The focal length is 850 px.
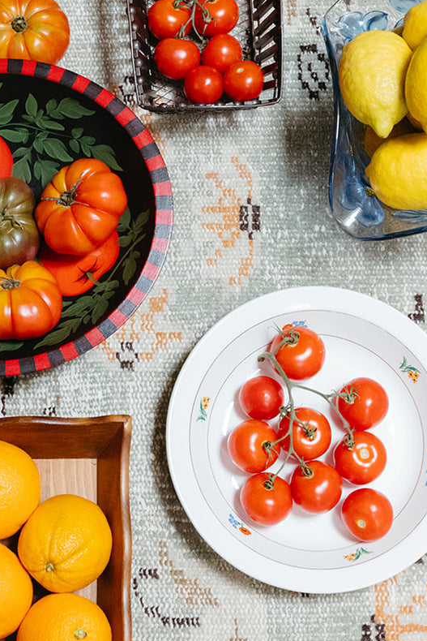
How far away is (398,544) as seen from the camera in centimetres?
106

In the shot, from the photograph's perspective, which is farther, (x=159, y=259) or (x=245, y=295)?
(x=245, y=295)

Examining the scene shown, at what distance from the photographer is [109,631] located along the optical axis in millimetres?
966

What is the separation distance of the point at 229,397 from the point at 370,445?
7.0 inches

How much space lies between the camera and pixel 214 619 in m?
1.08

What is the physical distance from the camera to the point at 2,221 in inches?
37.1

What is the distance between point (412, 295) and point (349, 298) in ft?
0.34

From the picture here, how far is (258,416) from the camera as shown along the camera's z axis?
1.05 m

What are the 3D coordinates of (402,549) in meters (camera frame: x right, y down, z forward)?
(0.22, 0.27, 1.05)

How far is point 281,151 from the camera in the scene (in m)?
1.11

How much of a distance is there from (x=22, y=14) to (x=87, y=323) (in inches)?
16.4

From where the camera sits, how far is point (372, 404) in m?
1.04

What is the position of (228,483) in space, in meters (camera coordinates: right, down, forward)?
(0.02, 0.20, 1.07)

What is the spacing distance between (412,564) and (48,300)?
55 centimetres

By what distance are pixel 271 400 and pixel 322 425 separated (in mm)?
72

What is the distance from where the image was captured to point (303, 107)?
1116 millimetres

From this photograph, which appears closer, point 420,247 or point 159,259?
point 159,259

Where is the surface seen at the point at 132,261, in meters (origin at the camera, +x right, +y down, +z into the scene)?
(-0.09, -0.07, 0.95)

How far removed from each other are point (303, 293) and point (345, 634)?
42cm

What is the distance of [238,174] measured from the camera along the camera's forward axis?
111 centimetres

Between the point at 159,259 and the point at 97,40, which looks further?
the point at 97,40
